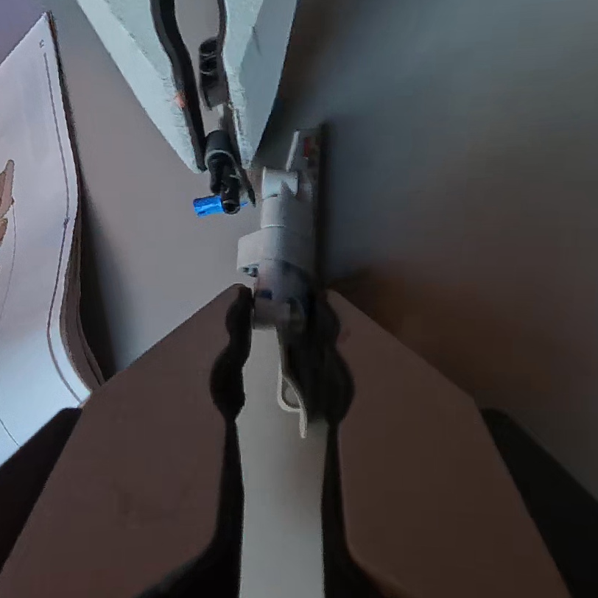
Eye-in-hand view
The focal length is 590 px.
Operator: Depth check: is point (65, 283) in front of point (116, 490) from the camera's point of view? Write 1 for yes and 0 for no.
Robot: 0
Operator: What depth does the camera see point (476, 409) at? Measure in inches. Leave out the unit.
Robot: 4
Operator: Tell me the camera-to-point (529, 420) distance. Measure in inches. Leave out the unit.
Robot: 5
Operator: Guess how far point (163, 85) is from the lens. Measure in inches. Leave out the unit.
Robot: 6
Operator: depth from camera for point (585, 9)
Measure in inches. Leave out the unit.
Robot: 5
